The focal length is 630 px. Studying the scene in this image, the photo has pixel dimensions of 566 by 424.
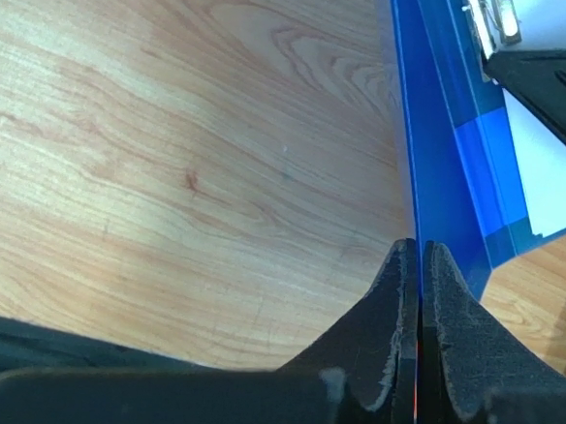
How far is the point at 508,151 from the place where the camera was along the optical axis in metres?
0.333

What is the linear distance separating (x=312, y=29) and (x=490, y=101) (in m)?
0.104

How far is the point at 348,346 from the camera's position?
0.085 m

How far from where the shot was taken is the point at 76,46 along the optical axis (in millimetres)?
286

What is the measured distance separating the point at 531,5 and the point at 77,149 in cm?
23.8

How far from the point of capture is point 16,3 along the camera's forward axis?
0.912 feet

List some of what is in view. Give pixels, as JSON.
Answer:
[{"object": "thin blue sheet", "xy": [435, 142]}]

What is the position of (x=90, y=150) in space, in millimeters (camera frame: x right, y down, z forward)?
(-82, -28, 301)

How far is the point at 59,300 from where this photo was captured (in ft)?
1.047

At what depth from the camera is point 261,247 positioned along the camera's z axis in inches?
13.04

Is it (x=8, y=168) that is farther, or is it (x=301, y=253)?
(x=301, y=253)

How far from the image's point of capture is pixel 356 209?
0.336 meters

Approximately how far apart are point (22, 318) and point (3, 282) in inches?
0.75

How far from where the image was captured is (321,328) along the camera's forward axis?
35.3cm

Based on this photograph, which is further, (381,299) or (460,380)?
(381,299)

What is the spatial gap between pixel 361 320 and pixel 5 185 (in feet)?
0.794

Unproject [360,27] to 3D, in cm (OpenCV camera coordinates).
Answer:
(3.8, -9.1, 30.6)

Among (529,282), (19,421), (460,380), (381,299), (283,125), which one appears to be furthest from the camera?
(529,282)
